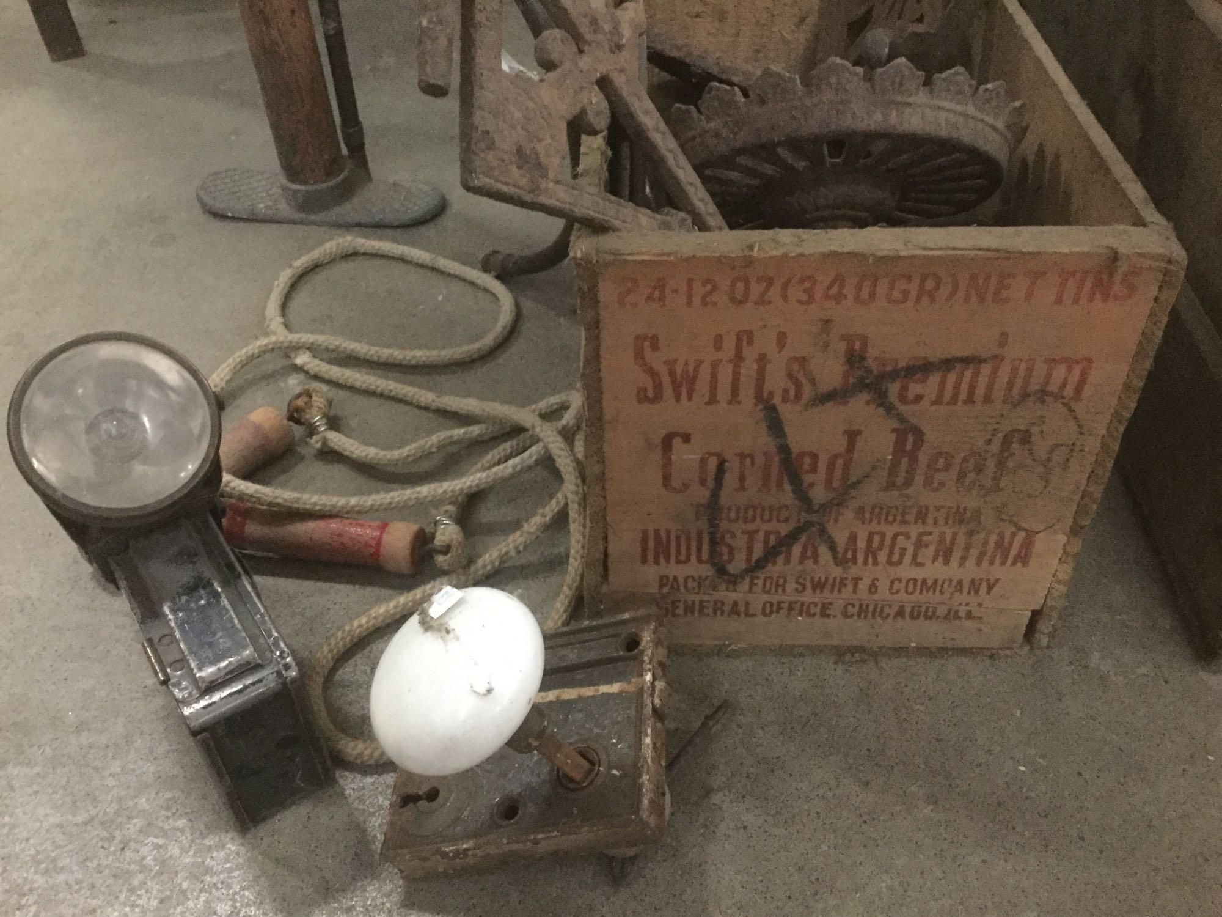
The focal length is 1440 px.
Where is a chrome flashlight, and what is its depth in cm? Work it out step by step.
Pixel: (170, 549)
Edges: (71, 340), (287, 802)
Span in pixels = sqrt((287 - 71)**2 + (802 - 340)**2) = 510 px
Physical span ~ 18.7 cm
Distance from the camera = focal length * physical span / span in pixels = 1440 * 18.7 / 510 = 52.8 cm
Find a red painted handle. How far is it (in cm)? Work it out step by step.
Pixel: (325, 537)
Edges: (225, 524), (420, 549)
Span in pixels = sqrt((420 - 225)**2 + (549 - 524)**2) = 197 px
Physical span ~ 8.4 cm
Distance from the camera = focal length * physical span / span in pixels = 1440 * 8.4 / 197 = 61.4 cm
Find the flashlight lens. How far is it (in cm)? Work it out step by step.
Pixel: (115, 423)
Edges: (19, 413), (210, 433)
Span in pixels = sqrt((210 - 19)**2 + (433 - 413)**2) = 192 px
Physical span ~ 7.1 cm
Distance from the camera = focal length * physical span / span in pixels = 1440 * 7.1 / 192 = 53.2 cm
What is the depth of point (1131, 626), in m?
0.605
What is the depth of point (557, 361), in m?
0.748
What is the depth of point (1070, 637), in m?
0.602
